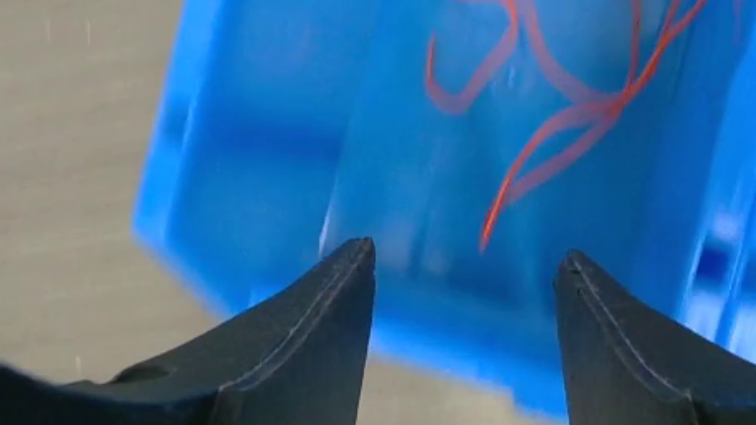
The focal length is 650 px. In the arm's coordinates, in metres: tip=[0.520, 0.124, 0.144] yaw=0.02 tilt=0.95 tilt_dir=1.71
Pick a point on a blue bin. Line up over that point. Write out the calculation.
Blue bin: pixel (282, 85)
Spot straight below the gripper: (514, 244)
Offset right in the image ≈ -0.070 m
Offset up in the image ≈ 0.052 m
Image right, in the arm's axes = (cos(yaw), sin(yaw)) = (cos(0.02), sin(0.02)) = (1.000, 0.020)
Image up, in the arm's axes = (-sin(yaw), cos(yaw)) = (-0.020, 1.000)
Move = offset right × image right + offset up × image up = -0.070 × (1.000, 0.020) + 0.052 × (-0.020, 1.000) = (-0.071, 0.051) m
Target = tip + move = (0.520, 0.124) + (-0.071, 0.051) = (0.449, 0.175) m
Distance to move = √((-0.071)² + 0.051²) = 0.087 m
Lined up before moving (within 0.02 m)? 0.087 ≥ 0.02, so no
